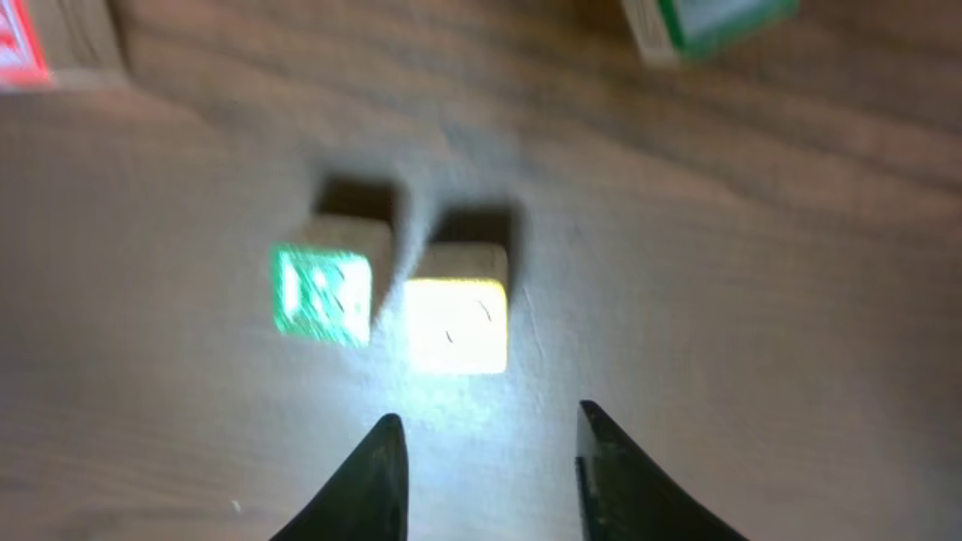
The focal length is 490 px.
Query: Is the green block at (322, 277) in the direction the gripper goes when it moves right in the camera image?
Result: no
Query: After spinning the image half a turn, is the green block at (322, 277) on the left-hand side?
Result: no
